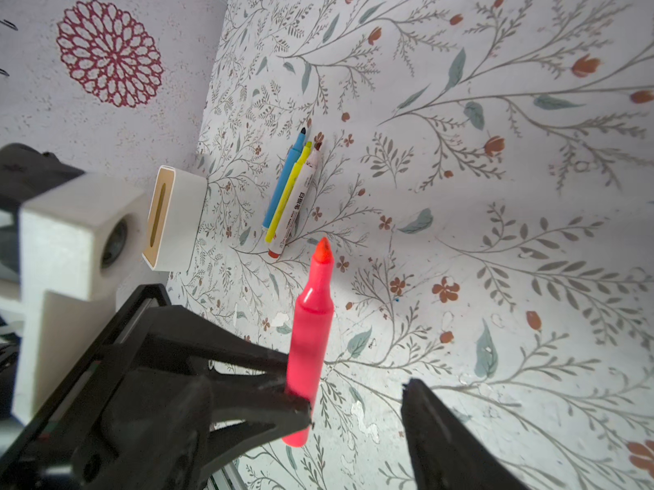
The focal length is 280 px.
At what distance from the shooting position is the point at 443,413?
78 millimetres

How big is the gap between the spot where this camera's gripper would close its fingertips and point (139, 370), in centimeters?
7.3

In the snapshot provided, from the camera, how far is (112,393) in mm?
102

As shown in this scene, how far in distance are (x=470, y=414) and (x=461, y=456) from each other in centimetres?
13.7

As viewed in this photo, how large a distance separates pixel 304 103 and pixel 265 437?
318 mm

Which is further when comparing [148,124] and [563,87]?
[148,124]

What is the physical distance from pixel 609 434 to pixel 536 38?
8.12 inches

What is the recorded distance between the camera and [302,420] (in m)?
0.123

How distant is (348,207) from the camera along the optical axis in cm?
26.3

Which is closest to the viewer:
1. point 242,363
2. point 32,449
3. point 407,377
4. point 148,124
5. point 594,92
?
point 32,449

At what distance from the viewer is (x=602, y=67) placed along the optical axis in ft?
0.509

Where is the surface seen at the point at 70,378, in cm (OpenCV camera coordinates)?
(-10.4, 5.1, 10.5)

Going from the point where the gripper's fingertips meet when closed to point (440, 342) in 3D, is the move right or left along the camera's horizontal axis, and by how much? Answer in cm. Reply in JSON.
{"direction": "right", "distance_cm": 8.4}

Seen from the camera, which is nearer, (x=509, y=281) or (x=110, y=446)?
(x=110, y=446)

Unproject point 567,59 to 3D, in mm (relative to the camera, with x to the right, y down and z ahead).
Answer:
(138, -100, 165)

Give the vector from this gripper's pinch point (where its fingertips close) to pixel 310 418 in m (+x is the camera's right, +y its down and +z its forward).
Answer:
(0.000, 0.025, 0.030)

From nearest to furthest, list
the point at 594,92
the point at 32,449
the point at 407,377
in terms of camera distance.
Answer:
the point at 32,449 → the point at 594,92 → the point at 407,377

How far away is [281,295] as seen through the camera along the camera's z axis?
31.4 cm

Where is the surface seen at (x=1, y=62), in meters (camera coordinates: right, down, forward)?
(-0.530, -0.278, 0.401)

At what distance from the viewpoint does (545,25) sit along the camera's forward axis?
6.87 inches

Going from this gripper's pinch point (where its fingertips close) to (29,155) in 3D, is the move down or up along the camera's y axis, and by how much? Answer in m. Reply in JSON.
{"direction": "up", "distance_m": 0.076}

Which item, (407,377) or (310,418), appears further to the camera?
(407,377)

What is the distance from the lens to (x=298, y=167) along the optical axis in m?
0.303

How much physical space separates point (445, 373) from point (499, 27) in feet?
0.727

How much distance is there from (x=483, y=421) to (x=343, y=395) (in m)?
0.107

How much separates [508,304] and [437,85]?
157 mm

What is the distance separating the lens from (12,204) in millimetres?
68
